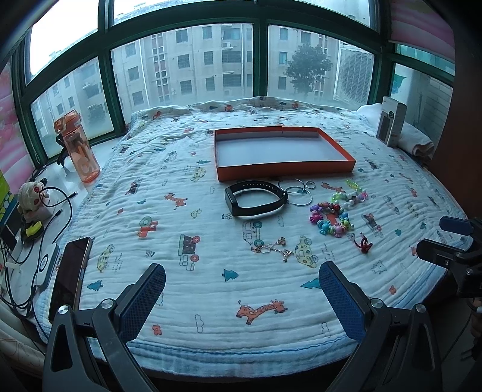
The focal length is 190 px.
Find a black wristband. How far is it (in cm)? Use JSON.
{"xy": [238, 211], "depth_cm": 26.4}
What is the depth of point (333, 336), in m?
0.140
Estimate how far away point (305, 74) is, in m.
0.593
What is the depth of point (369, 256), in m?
0.210
